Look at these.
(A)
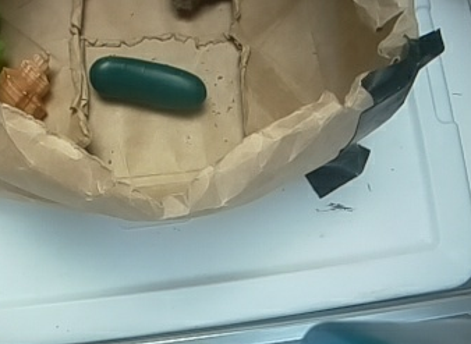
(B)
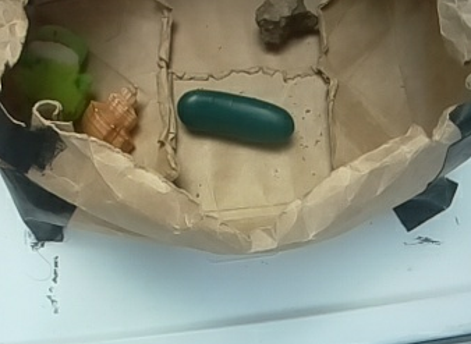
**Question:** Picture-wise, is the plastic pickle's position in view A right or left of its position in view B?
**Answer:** left

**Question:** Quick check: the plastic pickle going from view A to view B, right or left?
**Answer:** right

